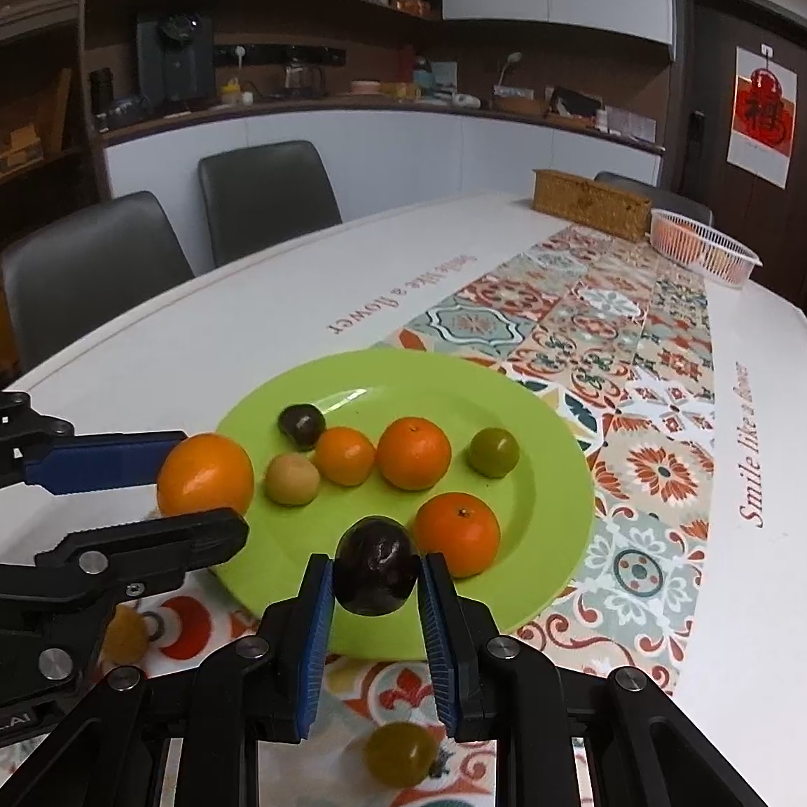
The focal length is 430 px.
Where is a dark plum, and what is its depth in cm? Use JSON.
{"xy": [375, 565], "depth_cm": 11.1}
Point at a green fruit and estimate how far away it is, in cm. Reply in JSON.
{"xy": [400, 753], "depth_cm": 12.4}
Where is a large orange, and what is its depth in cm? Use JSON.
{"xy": [204, 474], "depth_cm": 11.9}
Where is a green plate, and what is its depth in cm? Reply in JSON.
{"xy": [551, 499], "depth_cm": 21.5}
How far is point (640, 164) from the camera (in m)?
1.193
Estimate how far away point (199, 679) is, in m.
0.067
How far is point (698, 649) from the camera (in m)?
0.159
